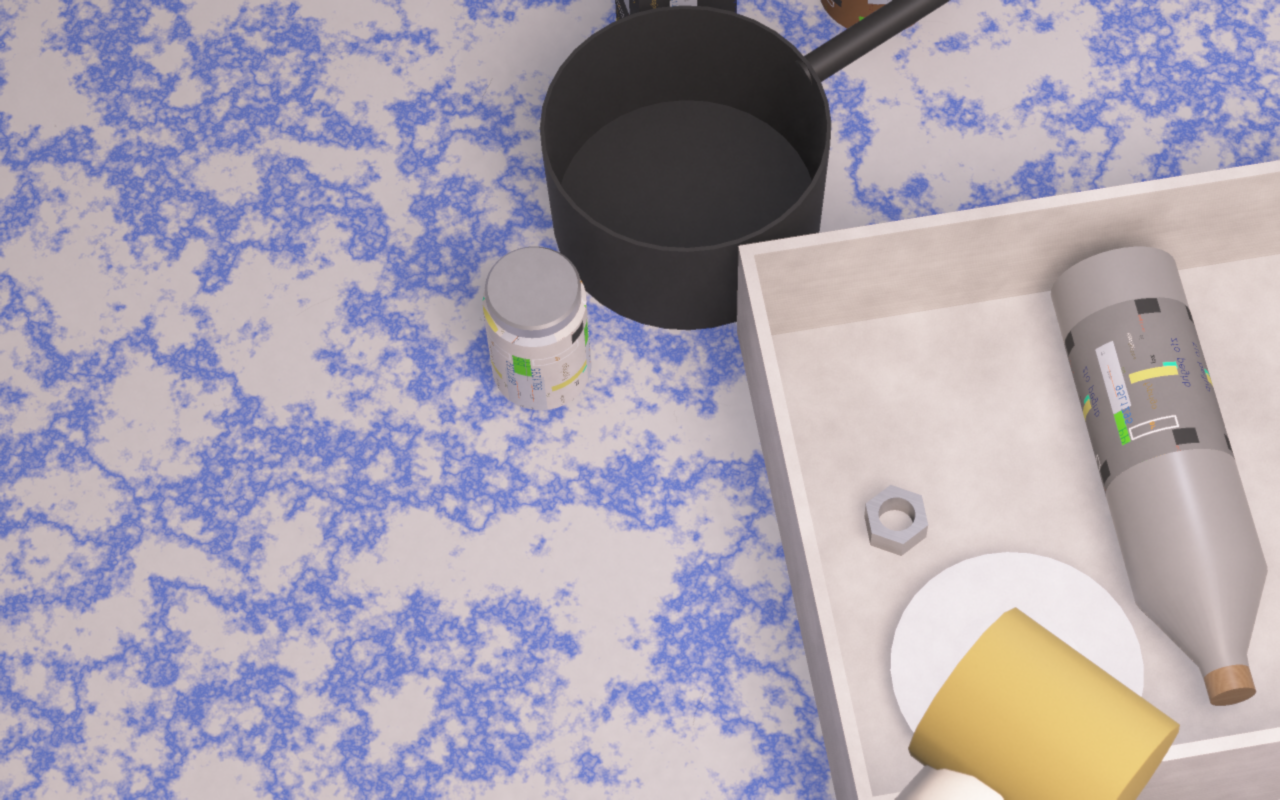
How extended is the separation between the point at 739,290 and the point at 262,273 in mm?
352

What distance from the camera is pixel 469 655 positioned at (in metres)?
1.816

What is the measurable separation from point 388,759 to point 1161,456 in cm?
54.1

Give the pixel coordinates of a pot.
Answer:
(691,152)

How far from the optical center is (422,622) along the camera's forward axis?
182.7 centimetres

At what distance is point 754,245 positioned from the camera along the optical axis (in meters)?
1.816

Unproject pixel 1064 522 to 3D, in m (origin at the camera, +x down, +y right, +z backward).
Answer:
(0.083, 0.288, -1.847)

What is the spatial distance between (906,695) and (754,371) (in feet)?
0.796

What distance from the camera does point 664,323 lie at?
1918 millimetres

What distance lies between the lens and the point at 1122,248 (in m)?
1.842

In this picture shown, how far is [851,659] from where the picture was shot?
1.805 meters

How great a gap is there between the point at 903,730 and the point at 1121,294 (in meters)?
0.327

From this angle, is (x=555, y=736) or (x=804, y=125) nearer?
(x=555, y=736)

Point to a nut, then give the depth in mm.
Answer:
(898,503), 1844 mm

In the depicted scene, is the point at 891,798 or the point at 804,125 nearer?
the point at 891,798

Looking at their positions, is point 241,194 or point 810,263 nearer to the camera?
point 810,263

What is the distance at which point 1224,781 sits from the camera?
5.587ft

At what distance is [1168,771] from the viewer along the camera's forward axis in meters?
1.665

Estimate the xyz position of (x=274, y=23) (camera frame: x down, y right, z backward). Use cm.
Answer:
(-28.3, -27.5, -205.3)
